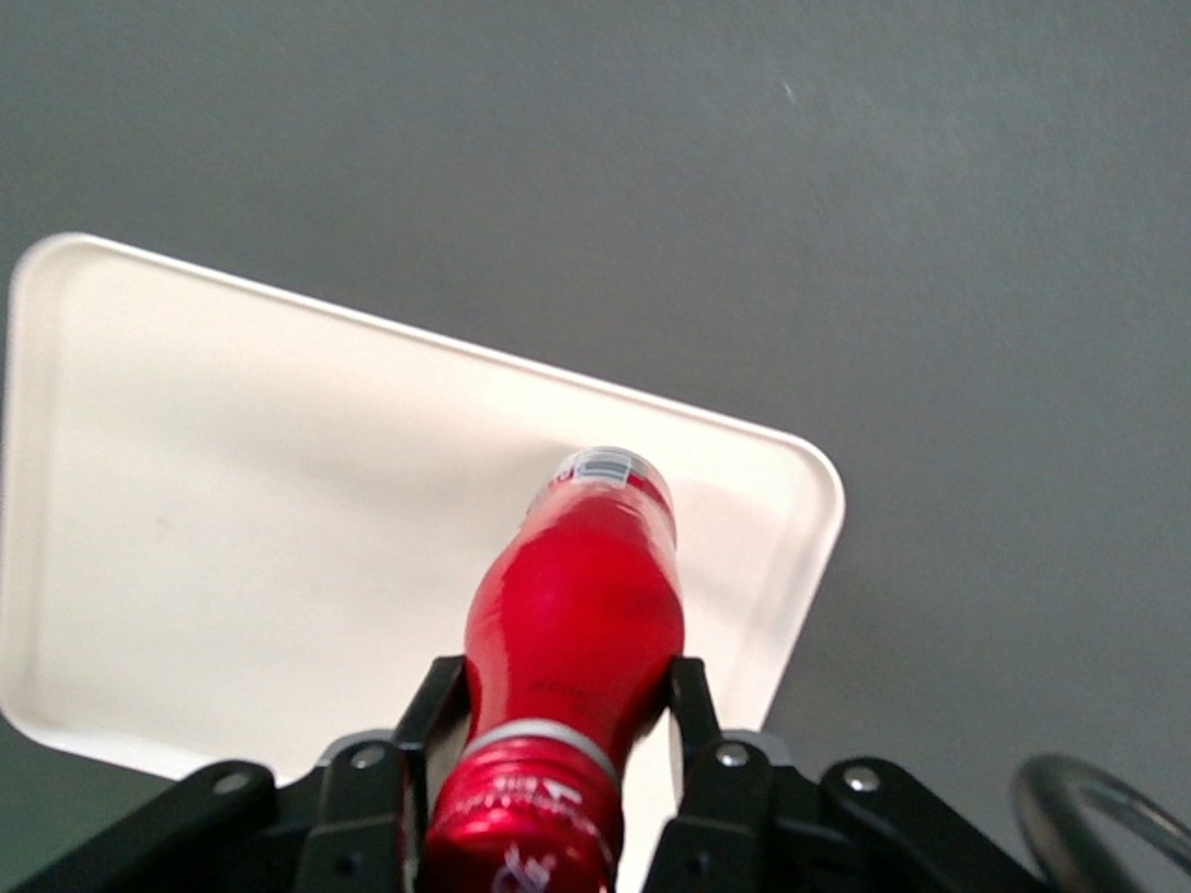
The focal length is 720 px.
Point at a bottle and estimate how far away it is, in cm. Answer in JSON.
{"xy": [574, 624], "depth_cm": 13.2}
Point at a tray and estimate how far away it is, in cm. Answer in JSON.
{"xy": [244, 542], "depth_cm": 34.1}
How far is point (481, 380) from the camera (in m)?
0.320
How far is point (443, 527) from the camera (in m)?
0.337
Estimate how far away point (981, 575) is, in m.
0.341
